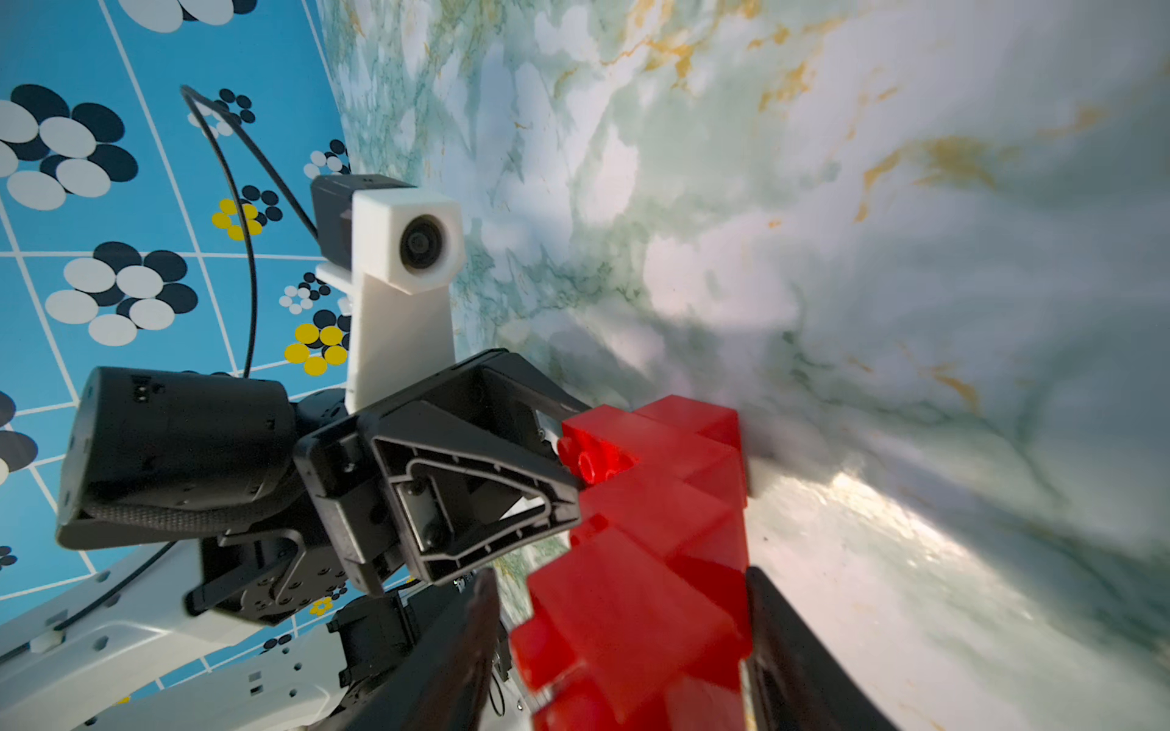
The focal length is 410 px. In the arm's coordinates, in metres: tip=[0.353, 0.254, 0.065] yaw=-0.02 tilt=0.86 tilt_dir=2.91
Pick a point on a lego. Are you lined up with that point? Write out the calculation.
Lego: pixel (640, 608)
Spot straight below the gripper: (744, 491)
Offset right in the image: about 0.018 m, after correcting for the viewing angle (in raw pixels, the point is left of the landing spot)
Offset up in the image: about 0.016 m, after correcting for the viewing angle (in raw pixels, the point is below the landing spot)
Image right, in the arm's axes = (cos(yaw), sin(yaw)) = (cos(-0.02), sin(-0.02)) = (1.000, -0.020)
Image up, in the arm's axes = (-sin(yaw), cos(yaw)) = (0.020, 1.000)
Move = offset right * image right + offset up * image up = 0.018 * (1.000, -0.020) + 0.016 * (0.020, 1.000) = (0.018, 0.016) m
New position = tip + move = (0.353, 0.254) + (0.018, 0.016) = (0.371, 0.270) m
Distance to move = sqrt(0.018^2 + 0.016^2) = 0.024 m
Lined up (within 0.02 m)? 0.024 >= 0.02, so no
